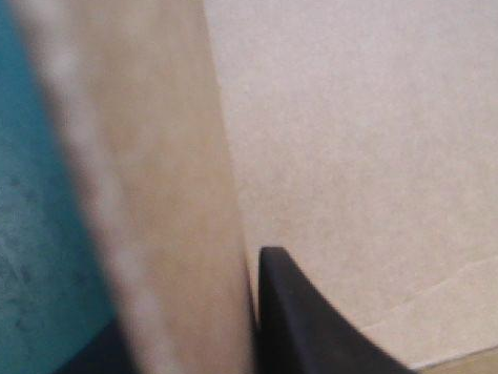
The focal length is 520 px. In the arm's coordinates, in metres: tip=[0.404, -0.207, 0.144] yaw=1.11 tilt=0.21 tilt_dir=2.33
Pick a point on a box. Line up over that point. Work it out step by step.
Box: pixel (379, 83)
Spot straight below the gripper: (209, 218)
Error right in the image ≈ 0.056 m
Error up in the image ≈ 0.044 m
Image right, in the arm's axes = (cos(yaw), sin(yaw)) = (cos(1.11), sin(1.11)) = (0.445, 0.896)
Image up, in the arm's axes = (-sin(yaw), cos(yaw)) = (-0.896, 0.445)
Move = error right · image right + error up · image up = 0.056 · (0.445, 0.896) + 0.044 · (-0.896, 0.445) = (-0.015, 0.070) m
Goal = tip + move = (0.404, -0.207) + (-0.015, 0.070) = (0.389, -0.137) m
Distance to move = √((-0.015)² + 0.070²) = 0.072 m
Lined up before moving (within 0.02 m)? 0.072 ≥ 0.02, so no
